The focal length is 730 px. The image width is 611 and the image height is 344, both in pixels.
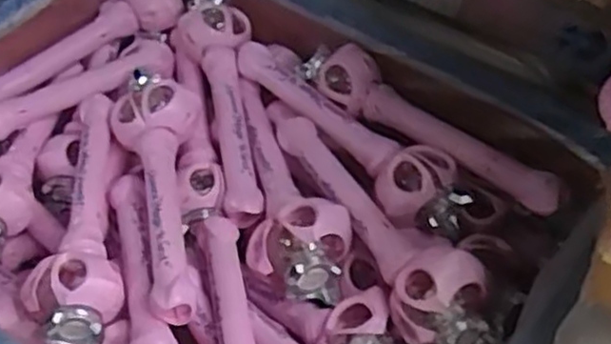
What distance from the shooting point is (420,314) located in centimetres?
75.4

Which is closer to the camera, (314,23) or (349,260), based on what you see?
(349,260)

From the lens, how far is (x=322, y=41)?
3.237 feet

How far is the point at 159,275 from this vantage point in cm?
74.9

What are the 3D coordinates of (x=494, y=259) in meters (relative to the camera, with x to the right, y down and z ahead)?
(0.211, 0.099, 0.845)

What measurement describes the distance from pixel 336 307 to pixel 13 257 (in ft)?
1.404

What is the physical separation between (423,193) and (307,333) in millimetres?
204

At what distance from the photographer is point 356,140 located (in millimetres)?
899

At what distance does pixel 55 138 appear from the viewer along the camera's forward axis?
0.950m

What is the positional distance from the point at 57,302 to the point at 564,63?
0.667 m

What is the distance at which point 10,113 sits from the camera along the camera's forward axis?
0.920 metres

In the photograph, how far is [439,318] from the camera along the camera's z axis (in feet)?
2.446

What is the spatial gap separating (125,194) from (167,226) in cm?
9.6

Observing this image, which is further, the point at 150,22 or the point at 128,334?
the point at 150,22

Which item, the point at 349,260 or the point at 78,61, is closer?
the point at 349,260

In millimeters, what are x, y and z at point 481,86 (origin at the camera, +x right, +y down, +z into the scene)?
(213, -104, 917)

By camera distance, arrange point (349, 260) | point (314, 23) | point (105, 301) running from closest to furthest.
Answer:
1. point (105, 301)
2. point (349, 260)
3. point (314, 23)

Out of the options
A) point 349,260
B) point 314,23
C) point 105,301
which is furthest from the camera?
point 314,23

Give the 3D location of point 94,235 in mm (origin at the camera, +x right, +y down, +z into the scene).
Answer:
(-240, 72, 810)

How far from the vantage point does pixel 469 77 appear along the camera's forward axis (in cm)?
91.9

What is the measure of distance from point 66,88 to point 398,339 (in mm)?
531

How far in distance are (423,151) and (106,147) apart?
40.5 centimetres

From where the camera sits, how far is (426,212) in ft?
2.771
